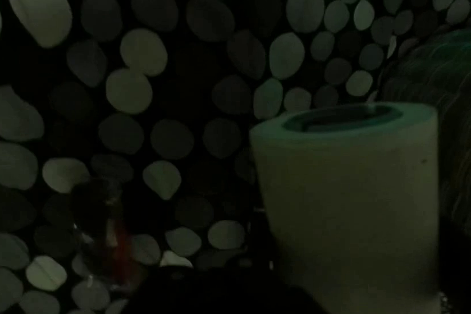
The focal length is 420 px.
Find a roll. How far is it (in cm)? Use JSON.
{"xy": [347, 157], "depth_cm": 12.0}
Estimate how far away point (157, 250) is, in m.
0.476
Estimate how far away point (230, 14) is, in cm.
37.8
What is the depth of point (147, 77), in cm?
38.3
